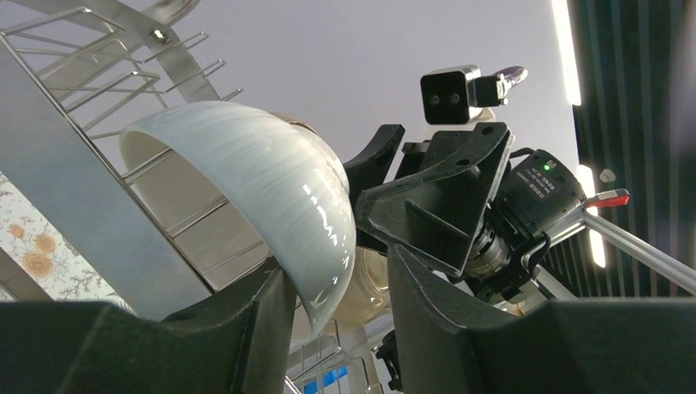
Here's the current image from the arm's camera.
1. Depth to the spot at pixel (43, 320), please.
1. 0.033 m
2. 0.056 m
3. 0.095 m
1
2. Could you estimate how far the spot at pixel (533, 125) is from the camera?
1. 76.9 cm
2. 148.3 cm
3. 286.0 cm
1
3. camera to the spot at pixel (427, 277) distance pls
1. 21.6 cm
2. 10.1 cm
2
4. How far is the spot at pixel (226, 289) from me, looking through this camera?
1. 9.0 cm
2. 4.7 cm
1
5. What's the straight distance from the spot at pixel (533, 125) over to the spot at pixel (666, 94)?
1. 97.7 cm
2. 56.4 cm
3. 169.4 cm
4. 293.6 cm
3
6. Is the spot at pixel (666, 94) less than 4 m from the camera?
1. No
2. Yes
2
